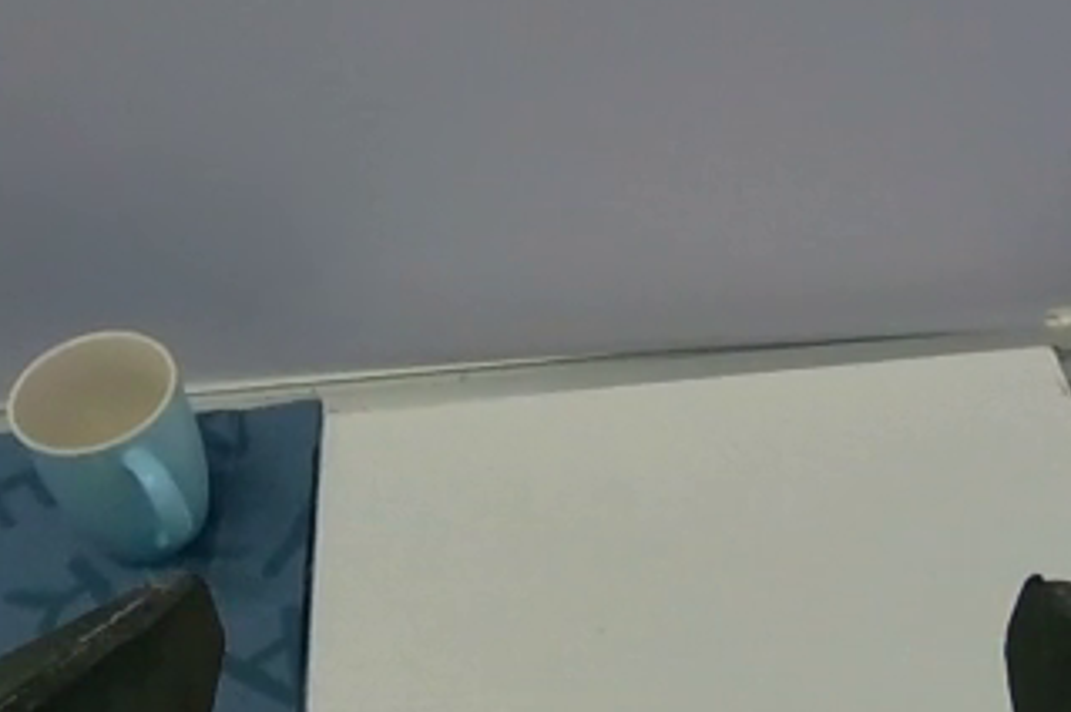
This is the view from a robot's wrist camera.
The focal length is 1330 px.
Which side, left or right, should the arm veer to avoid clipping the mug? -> right
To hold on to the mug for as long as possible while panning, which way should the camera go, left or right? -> left
